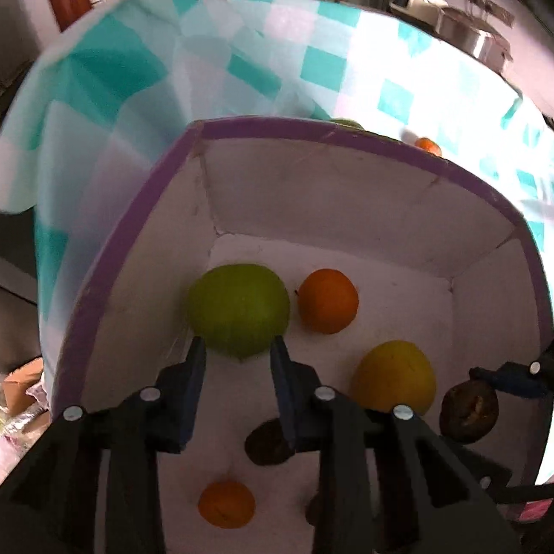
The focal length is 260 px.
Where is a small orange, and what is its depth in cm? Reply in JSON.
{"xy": [327, 297], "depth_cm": 16.8}
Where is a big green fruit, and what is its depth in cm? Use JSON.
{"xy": [239, 304], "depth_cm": 14.3}
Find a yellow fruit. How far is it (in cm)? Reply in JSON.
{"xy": [395, 373], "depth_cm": 13.4}
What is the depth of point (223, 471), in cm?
16.3
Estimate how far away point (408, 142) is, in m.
0.280
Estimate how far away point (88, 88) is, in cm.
8.8
